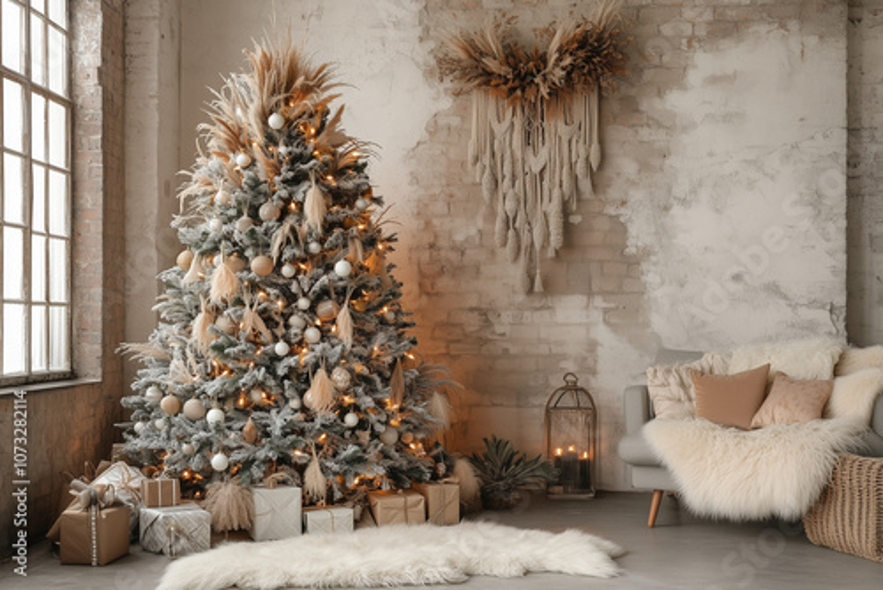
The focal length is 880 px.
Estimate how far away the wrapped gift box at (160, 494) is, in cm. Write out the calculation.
Endpoints: (140, 492), (180, 492)
Real size ≈ 19.4 cm
Size in pixels = 180 - 140 = 40 px
Distance = focal length · real size / size in pixels = 880 · 19.4 / 40 = 426.8 cm
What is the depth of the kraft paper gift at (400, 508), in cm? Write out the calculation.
Endpoints: (369, 509), (425, 506)
Real size ≈ 29.0 cm
Size in pixels = √((425 - 369)² + (509 - 506)²) = 56 px
Distance = focal length · real size / size in pixels = 880 · 29.0 / 56 = 455.7 cm
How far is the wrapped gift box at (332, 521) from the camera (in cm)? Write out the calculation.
Endpoints: (303, 520), (354, 518)
Real size ≈ 25.5 cm
Size in pixels = √((354 - 303)² + (520 - 518)²) = 51 px
Distance = focal length · real size / size in pixels = 880 · 25.5 / 51 = 440.0 cm
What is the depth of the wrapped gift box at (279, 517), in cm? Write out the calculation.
Endpoints: (276, 487), (276, 540)
Real size ≈ 26.1 cm
Size in pixels = 540 - 487 = 53 px
Distance = focal length · real size / size in pixels = 880 · 26.1 / 53 = 433.4 cm
